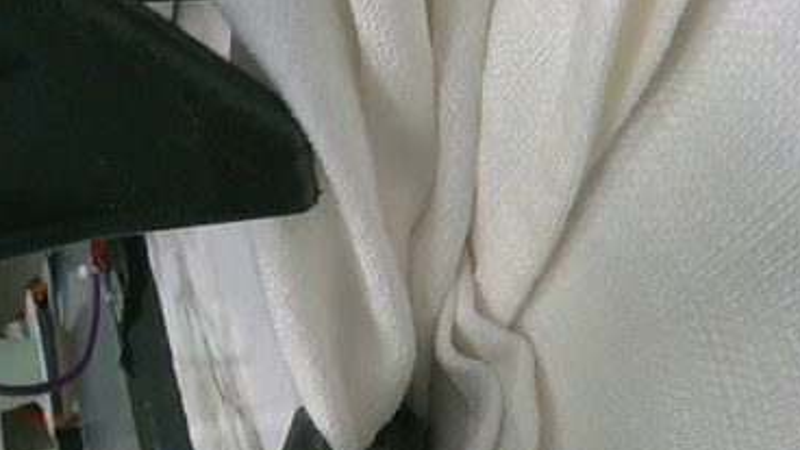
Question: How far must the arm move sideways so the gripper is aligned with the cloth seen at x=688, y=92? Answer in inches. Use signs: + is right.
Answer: 1.4

